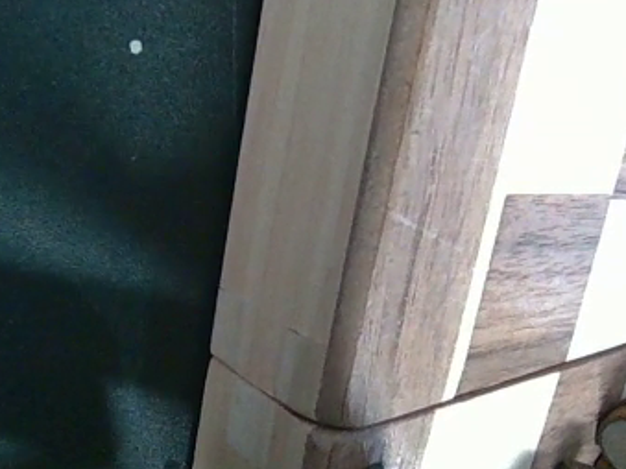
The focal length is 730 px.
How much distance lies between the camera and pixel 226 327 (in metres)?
0.097

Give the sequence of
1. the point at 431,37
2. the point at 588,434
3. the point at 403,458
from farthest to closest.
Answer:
1. the point at 588,434
2. the point at 403,458
3. the point at 431,37

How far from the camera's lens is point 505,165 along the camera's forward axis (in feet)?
0.302

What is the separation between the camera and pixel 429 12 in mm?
75

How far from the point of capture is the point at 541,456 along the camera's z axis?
0.420 feet

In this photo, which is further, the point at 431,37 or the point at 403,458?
the point at 403,458

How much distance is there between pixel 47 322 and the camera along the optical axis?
0.083 metres

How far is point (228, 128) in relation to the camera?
93 millimetres

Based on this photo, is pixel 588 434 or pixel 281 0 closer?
pixel 281 0

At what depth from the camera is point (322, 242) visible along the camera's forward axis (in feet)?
0.272

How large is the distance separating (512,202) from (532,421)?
0.045 metres

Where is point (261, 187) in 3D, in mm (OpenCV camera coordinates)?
(-7, -6, 91)

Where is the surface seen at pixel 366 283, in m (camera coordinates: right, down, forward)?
(0.006, 0.005, 0.081)

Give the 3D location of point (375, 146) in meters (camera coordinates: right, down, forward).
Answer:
(0.007, -0.009, 0.078)

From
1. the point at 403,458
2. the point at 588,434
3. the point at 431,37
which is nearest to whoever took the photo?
the point at 431,37

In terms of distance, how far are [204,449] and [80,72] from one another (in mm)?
55

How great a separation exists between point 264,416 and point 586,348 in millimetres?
64

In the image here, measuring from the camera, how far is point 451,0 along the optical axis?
0.250 ft

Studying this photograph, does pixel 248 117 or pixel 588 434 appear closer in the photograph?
pixel 248 117

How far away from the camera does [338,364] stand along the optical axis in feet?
0.272

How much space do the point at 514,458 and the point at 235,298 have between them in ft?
0.190

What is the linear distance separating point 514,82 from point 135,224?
0.049 metres

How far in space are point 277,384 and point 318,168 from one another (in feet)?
0.090
